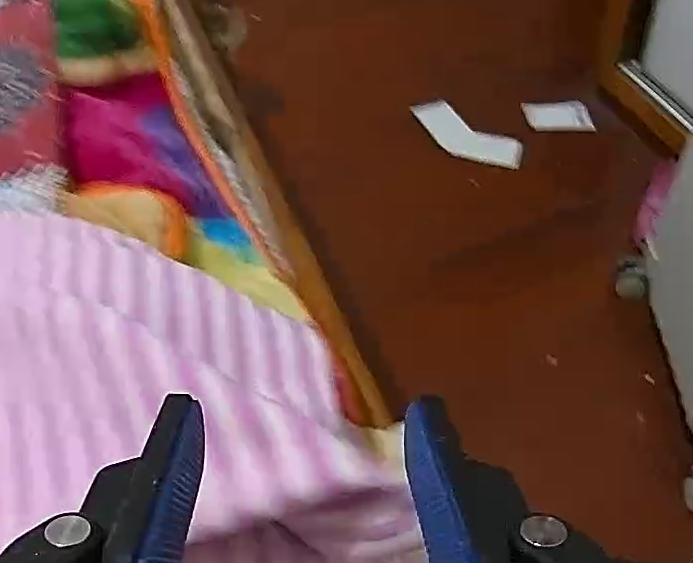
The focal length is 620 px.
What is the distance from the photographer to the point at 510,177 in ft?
3.567

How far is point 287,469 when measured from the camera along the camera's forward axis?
0.185 m

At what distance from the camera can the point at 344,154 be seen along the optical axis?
1.139 meters

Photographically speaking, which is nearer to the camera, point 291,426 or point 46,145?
point 291,426

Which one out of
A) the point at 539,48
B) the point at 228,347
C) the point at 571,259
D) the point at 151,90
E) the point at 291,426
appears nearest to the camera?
the point at 291,426

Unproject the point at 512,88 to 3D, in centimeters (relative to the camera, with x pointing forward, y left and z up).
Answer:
(125.8, -36.5, 41.4)

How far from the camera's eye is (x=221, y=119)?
0.599 metres

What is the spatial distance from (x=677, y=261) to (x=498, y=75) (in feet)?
2.288

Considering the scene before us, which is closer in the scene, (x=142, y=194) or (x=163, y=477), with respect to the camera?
(x=163, y=477)

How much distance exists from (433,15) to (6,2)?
1.218 metres

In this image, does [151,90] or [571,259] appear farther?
[571,259]

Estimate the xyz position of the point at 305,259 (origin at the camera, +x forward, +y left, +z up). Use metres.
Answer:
(0.504, 0.034, 0.018)

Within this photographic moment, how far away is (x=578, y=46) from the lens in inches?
53.89

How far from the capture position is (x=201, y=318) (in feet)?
0.856

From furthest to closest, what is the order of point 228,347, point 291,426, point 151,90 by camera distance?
point 151,90
point 228,347
point 291,426

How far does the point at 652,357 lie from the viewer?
848 millimetres

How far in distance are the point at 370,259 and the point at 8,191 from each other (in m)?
0.695

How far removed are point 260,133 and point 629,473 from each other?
89.7cm

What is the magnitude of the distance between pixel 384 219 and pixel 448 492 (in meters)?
0.961

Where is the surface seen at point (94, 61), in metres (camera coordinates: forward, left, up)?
(0.436, 0.197, 0.175)

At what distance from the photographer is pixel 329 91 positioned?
4.133 ft

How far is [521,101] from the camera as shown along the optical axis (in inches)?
48.27

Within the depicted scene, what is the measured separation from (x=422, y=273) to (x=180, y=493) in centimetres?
88.8
